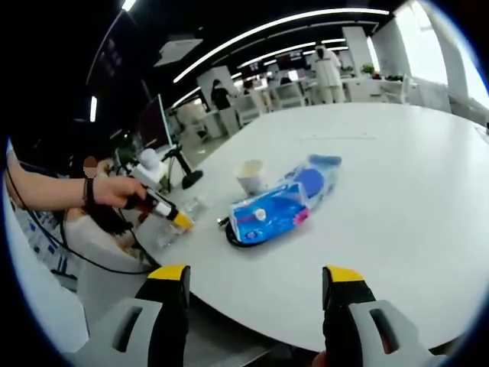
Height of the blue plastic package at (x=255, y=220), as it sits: 2.4 inches.
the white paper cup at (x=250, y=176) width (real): 2.2 inches.
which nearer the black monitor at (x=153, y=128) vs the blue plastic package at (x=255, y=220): The blue plastic package.
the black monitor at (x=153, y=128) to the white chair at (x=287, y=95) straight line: 98.4 inches.
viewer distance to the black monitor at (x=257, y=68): 107.2 inches.
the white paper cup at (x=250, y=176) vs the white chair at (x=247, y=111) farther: The white chair.
